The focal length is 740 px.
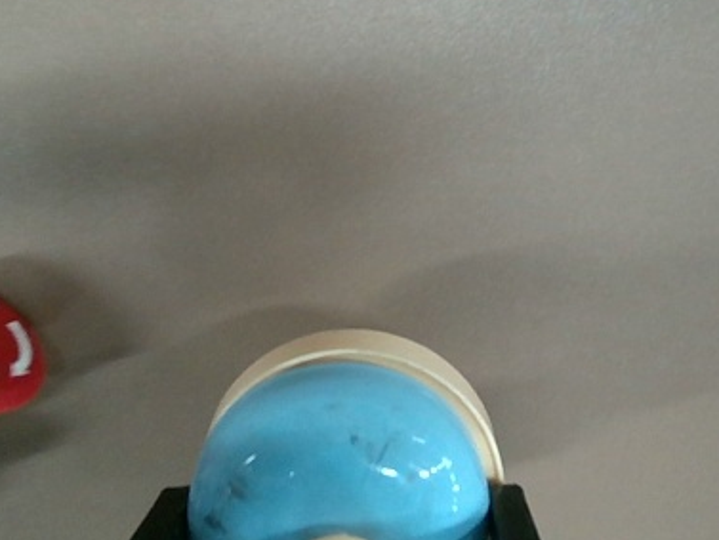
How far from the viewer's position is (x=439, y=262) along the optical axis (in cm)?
19.6

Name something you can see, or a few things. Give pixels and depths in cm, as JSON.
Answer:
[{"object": "bell", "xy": [340, 523], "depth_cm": 12.5}]

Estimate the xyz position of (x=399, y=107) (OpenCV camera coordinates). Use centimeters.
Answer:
(1.0, -4.1, 18.5)

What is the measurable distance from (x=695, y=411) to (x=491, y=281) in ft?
0.243

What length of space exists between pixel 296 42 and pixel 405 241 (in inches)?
2.25

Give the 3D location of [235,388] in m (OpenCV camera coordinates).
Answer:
(-0.025, 0.024, 0.151)

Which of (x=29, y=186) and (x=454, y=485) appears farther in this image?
(x=29, y=186)

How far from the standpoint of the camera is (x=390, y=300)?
7.84 inches

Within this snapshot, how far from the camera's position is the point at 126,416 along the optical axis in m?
0.207

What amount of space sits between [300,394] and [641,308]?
4.43 inches

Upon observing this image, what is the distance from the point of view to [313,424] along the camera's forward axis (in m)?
0.129

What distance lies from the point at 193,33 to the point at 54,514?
140 mm

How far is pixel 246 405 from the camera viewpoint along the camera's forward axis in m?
0.139

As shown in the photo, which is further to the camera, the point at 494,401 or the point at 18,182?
the point at 494,401

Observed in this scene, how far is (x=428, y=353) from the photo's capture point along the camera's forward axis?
0.503 feet

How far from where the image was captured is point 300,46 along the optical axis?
18.0 cm

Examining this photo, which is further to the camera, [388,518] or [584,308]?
[584,308]

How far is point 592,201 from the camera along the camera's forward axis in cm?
19.3
